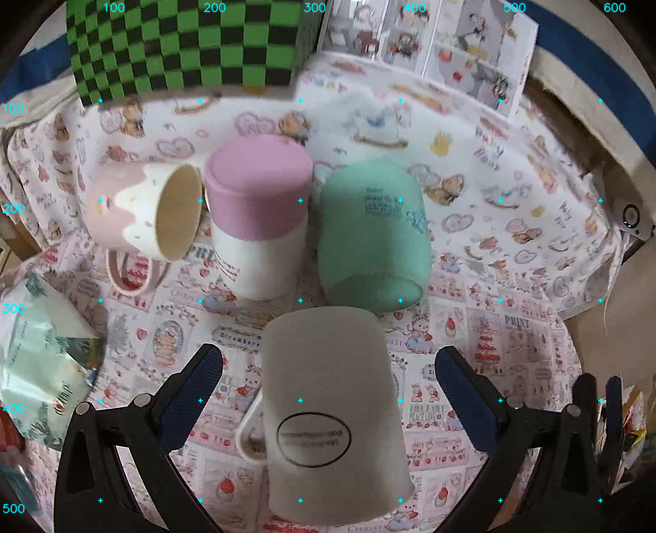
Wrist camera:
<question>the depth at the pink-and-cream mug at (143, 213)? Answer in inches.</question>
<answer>5.4 in</answer>
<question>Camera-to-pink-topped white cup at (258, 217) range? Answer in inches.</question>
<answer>5.1 in</answer>
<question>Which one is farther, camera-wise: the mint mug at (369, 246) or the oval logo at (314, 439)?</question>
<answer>The mint mug</answer>
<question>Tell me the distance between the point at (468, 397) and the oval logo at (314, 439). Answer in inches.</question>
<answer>2.6 in</answer>
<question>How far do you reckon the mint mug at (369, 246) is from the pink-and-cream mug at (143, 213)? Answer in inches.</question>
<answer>6.1 in</answer>
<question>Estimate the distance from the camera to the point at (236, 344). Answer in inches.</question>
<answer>7.0 in</answer>
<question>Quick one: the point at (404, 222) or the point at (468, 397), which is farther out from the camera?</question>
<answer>The point at (404, 222)</answer>
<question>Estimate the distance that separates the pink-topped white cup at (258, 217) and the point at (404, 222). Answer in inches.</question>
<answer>3.5 in</answer>
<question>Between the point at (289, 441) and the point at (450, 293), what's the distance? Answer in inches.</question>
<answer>8.5 in</answer>
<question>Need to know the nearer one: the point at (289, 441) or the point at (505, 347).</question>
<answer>The point at (289, 441)</answer>
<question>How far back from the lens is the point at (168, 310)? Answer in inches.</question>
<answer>7.1 in</answer>
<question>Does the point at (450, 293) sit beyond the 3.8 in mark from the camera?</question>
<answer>Yes</answer>
